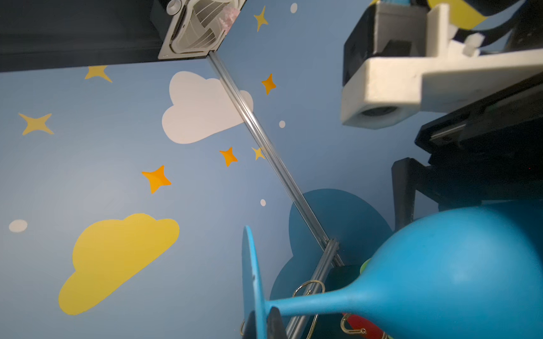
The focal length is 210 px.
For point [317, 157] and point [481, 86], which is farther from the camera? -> point [317, 157]
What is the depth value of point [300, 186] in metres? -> 0.860 meters
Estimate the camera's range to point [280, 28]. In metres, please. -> 0.694 meters
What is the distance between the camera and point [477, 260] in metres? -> 0.092 meters
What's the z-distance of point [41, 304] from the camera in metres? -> 0.309 meters
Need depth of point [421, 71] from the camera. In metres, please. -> 0.106 meters
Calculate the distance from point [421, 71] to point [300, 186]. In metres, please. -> 0.763 meters
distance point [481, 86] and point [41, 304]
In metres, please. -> 0.574 meters
